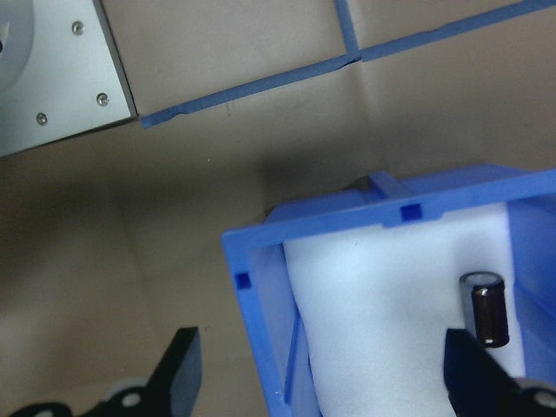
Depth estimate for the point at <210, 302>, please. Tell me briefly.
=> 369 mm from the camera.
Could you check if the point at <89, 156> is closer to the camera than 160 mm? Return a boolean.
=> false
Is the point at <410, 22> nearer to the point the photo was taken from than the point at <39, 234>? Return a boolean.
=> true
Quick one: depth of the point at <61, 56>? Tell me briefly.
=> Maybe 330 mm.
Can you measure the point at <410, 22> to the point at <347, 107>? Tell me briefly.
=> The distance is about 80 mm.
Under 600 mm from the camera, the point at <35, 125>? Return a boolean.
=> true
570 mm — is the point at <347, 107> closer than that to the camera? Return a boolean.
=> true
